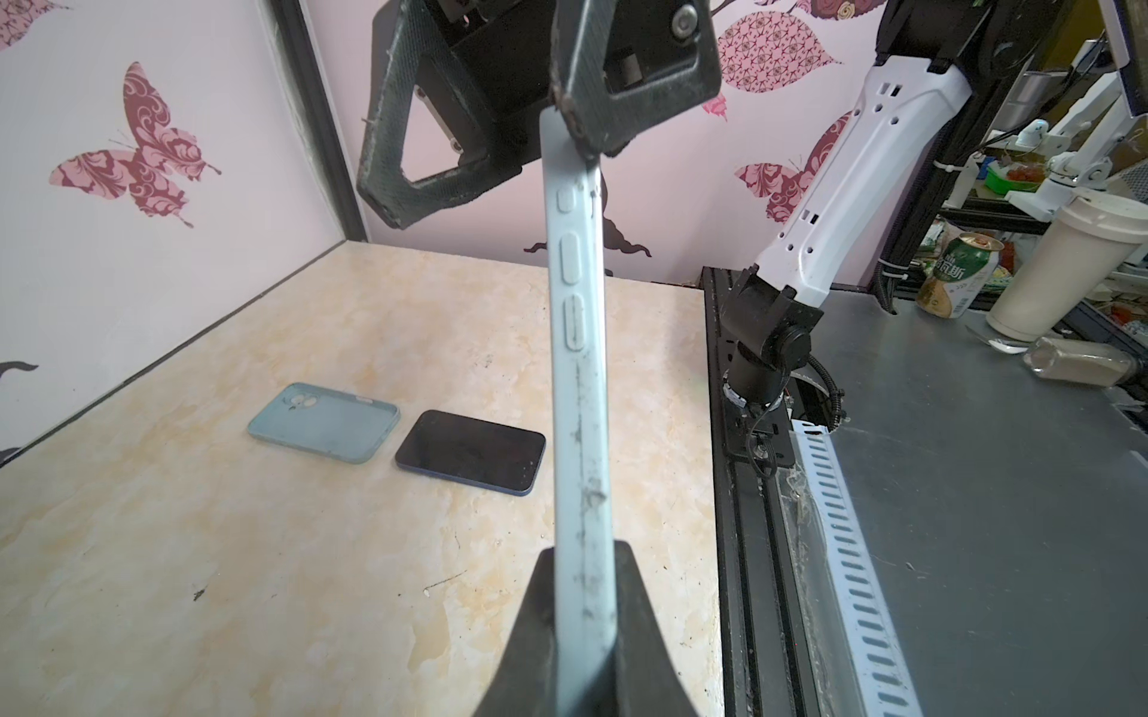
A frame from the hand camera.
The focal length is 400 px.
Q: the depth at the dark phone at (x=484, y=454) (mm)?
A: 422 mm.
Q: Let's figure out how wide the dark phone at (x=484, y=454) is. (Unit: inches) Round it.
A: 3 in.
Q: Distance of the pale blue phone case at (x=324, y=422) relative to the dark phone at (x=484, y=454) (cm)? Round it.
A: 19 cm.
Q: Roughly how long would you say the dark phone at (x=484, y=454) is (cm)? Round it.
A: 15 cm.
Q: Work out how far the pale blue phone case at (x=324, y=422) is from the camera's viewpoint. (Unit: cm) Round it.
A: 45 cm.
